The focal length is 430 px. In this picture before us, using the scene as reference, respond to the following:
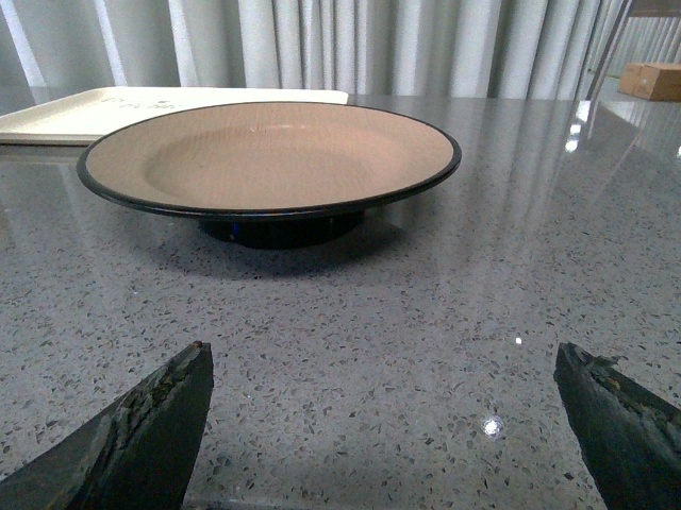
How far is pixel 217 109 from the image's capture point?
32.8cm

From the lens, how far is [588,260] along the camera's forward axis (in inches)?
9.30

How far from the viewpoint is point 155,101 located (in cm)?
60.5

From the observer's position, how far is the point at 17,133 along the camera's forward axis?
0.427 meters

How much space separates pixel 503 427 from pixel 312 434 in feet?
0.211

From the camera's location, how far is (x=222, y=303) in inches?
7.95

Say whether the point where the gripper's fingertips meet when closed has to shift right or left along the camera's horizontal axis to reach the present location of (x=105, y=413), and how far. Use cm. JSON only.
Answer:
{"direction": "left", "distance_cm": 4.9}

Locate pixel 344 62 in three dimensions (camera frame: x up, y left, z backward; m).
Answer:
(0.316, -0.005, -0.673)

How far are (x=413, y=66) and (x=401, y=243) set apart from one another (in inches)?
20.43

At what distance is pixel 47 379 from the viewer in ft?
0.526

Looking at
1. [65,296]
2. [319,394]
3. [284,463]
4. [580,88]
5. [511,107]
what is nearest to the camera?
[284,463]

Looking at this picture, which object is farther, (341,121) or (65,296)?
(341,121)

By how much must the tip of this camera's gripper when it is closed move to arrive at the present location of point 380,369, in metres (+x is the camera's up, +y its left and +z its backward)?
(-0.020, -0.007, -0.065)

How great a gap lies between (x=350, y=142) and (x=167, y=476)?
27.9cm

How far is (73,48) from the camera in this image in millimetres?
725

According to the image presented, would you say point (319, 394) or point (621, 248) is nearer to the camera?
point (319, 394)

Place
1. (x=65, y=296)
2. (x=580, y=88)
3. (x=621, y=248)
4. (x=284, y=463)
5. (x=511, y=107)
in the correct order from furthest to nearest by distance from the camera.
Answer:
1. (x=580, y=88)
2. (x=511, y=107)
3. (x=621, y=248)
4. (x=65, y=296)
5. (x=284, y=463)

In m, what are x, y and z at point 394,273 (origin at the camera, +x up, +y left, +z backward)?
(-0.007, -0.028, -0.225)

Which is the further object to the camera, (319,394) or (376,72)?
(376,72)

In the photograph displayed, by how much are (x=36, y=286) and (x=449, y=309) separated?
0.207m

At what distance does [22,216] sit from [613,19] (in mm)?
787

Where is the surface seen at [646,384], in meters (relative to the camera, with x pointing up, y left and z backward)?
(-0.047, -0.116, -0.159)

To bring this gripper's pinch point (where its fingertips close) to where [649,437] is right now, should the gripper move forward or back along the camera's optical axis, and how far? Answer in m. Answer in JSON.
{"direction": "back", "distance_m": 0.027}

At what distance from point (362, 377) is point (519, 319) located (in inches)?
3.19

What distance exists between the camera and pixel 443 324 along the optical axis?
188mm

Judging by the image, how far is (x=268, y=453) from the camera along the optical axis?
0.134m

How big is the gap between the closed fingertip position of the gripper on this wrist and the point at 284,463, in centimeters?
5.7
